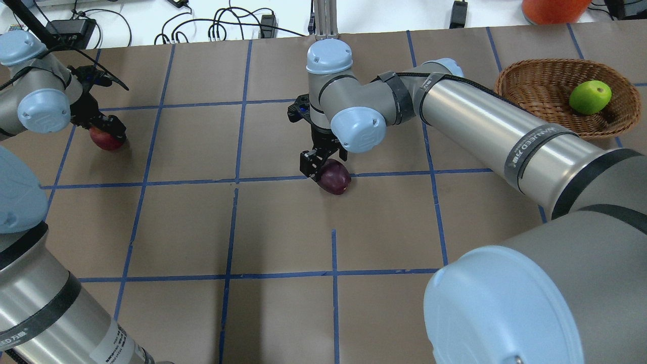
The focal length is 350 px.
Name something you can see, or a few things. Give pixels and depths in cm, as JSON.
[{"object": "green apple", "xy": [592, 96], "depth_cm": 84.4}, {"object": "black power adapter", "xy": [459, 12], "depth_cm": 117.0}, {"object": "orange round object", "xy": [544, 12], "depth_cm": 109.7}]
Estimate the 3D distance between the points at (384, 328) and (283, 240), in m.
0.29
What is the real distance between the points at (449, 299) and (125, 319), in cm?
77.4
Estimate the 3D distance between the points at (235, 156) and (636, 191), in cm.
81.1
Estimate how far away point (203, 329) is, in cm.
75.0
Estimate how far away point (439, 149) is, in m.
0.90
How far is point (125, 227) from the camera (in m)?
0.86
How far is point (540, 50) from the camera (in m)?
1.00
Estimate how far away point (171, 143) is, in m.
0.95
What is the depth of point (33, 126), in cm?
62.7
